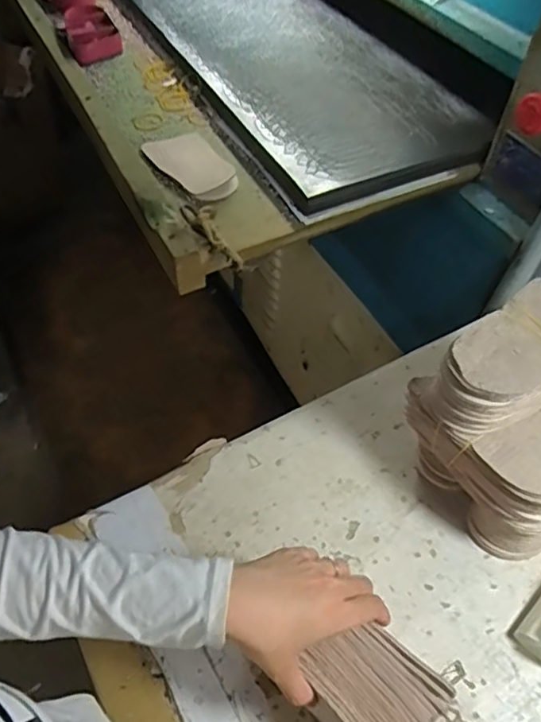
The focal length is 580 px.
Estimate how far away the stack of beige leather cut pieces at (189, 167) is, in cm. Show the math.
Edge pixels: (163, 139), (225, 198)
Real size ≈ 11.0 cm
Apparent size = √((225 − 163)² + (198 − 139)²) = 86 px
Distance from the camera = focal length × real size / apparent size = 580 × 11.0 / 86 = 74.2 cm
